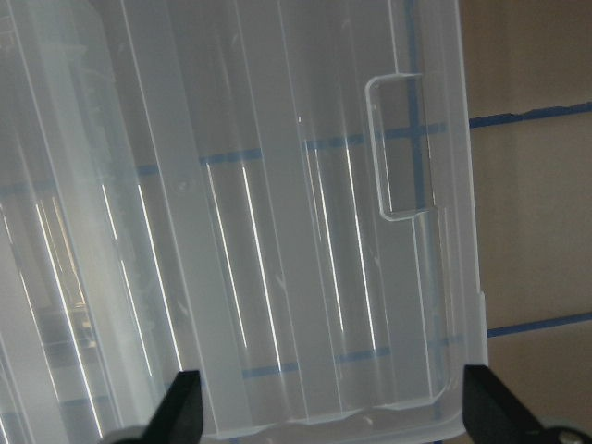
Distance of the surface at (273,50) from the lens?
A: 862 millimeters
B: 412 millimeters
Answer: B
Could you estimate how far the surface at (328,221) is from the camera?
A: 292 millimeters
B: 451 millimeters
Answer: B
How far would I have to move to get from the surface at (354,325) to the surface at (480,403) in a straight line?
A: 352 millimeters
B: 616 millimeters
Answer: A
